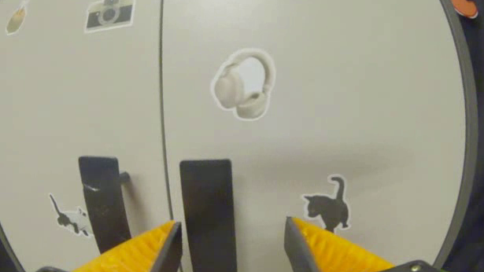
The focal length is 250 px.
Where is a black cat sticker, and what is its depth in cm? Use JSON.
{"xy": [326, 206], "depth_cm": 17.0}
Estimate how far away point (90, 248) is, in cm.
19.1
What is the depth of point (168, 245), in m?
0.12
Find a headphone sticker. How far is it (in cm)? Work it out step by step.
Position in the image: (238, 97)
Edge pixels: (214, 75), (270, 89)
Size in the image = √((270 - 214)² + (89 - 75)²) = 58 px
Actual size ≈ 4.1 cm
Depth = focal length × actual size / size in the image = 250 × 4.1 / 58 = 17.7 cm
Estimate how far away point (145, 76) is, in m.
0.18
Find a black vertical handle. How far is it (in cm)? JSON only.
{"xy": [207, 176], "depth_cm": 14.1}
